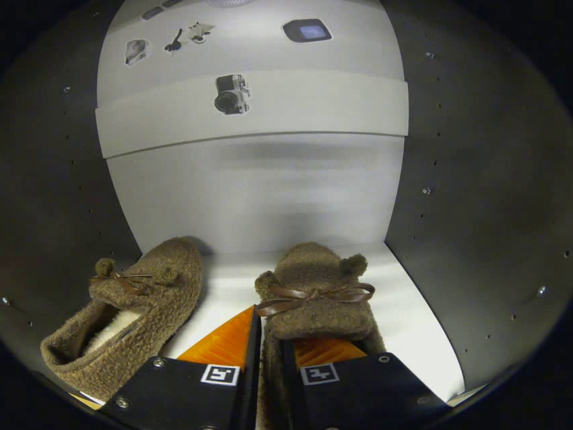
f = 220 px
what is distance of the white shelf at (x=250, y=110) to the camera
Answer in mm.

181 mm

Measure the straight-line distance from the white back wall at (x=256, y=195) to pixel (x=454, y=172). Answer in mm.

188 mm

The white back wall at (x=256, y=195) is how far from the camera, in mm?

225 mm

